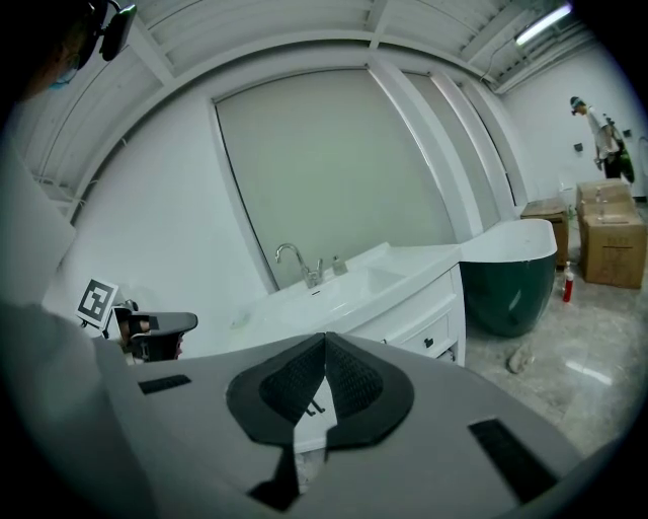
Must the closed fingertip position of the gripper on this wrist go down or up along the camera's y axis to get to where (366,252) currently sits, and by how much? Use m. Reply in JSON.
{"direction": "up", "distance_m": 0.085}

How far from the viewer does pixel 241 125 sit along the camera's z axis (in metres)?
0.887

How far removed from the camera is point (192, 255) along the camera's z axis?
2.508 feet

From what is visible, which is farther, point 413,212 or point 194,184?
point 413,212

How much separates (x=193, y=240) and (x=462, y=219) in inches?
79.12

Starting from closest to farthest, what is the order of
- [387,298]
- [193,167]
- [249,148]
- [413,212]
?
[387,298] < [193,167] < [249,148] < [413,212]

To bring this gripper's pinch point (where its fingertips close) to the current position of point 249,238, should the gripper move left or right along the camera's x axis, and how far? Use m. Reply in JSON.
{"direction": "left", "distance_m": 0.463}

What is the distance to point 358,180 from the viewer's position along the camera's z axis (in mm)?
1020

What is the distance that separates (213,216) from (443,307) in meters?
1.184

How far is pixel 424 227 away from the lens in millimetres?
1104

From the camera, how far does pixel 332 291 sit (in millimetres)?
752

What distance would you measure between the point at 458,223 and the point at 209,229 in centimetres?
189.4

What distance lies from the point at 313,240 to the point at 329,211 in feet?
0.745

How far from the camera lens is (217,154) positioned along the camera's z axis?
747mm

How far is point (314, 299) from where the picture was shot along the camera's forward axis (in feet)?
2.436

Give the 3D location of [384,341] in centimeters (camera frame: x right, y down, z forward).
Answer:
(17.4, 24.5, 40.5)

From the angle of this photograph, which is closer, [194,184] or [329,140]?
[194,184]

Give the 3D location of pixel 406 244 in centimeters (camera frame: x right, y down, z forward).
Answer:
(61.8, -10.3, 108.6)

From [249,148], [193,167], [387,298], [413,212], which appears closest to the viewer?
[387,298]

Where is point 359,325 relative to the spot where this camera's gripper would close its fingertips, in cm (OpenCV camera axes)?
(9.9, 12.8, 27.9)

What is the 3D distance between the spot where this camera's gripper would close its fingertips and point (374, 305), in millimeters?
313

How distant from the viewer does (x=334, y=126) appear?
38.52 inches

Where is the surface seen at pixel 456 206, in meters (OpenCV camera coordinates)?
(1.124, -0.447, 1.043)

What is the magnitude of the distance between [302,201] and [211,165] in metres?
0.644

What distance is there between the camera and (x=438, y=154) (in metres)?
0.967

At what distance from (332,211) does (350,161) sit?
416mm

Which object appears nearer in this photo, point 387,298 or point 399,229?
point 387,298
